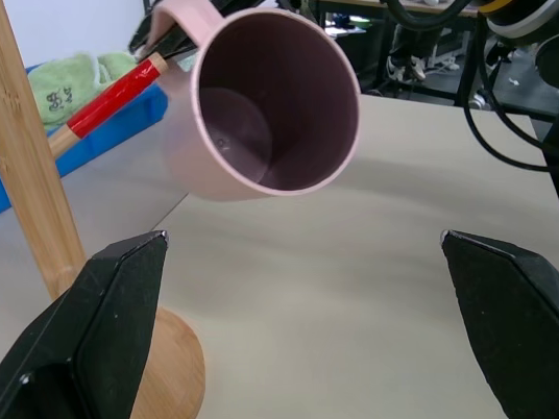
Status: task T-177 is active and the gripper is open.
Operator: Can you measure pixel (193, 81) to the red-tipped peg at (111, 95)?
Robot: Straight-line distance, pixel (193, 81) to the red-tipped peg at (111, 95): 8.0 cm.
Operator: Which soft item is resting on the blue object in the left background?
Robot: Towel
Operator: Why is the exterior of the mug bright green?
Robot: The exterior of the mug is not bright green; it is pink.
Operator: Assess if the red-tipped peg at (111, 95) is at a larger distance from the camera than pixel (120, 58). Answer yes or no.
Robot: No
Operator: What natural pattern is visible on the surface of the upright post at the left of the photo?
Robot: Grain
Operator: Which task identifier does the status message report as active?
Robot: The status message reports that task T-177 is active.
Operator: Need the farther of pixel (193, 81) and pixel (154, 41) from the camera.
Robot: Measured from the camera, the farther of pixel (193, 81) and pixel (154, 41) is pixel (154, 41).
